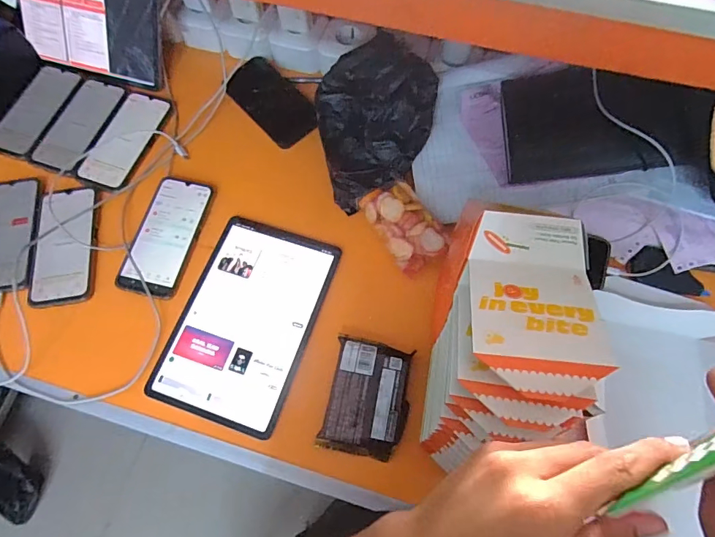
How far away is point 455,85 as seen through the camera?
1.938 feet

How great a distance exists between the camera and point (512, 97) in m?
0.570

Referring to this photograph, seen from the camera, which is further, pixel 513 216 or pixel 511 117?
pixel 511 117

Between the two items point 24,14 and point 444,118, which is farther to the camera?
point 24,14

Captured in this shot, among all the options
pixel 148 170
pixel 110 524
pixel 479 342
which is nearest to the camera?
pixel 479 342

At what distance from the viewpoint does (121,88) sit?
2.213 ft

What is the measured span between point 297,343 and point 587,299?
32.0 centimetres

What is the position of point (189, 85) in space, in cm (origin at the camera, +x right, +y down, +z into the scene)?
(-26.5, -28.8, 68.4)

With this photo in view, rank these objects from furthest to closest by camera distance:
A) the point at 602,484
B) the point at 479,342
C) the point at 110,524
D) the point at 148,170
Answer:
the point at 110,524 → the point at 148,170 → the point at 479,342 → the point at 602,484

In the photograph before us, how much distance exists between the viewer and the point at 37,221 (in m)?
0.596

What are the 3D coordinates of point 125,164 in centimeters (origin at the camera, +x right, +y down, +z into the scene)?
(-33.6, -15.1, 62.9)

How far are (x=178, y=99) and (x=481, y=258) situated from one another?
1.773 feet

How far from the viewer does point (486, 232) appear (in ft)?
1.336

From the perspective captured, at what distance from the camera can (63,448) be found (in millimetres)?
1249

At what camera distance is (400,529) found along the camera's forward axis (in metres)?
0.252

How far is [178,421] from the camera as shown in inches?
19.77

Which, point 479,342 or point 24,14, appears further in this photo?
point 24,14

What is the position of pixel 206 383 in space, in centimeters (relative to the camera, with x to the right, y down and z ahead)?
(-18.0, 13.7, 51.7)

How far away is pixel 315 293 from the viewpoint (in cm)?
55.0

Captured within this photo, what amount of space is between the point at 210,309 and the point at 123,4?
472 millimetres

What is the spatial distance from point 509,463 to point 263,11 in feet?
2.208

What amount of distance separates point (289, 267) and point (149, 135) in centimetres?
30.3

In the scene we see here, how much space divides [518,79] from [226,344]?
1.645 ft
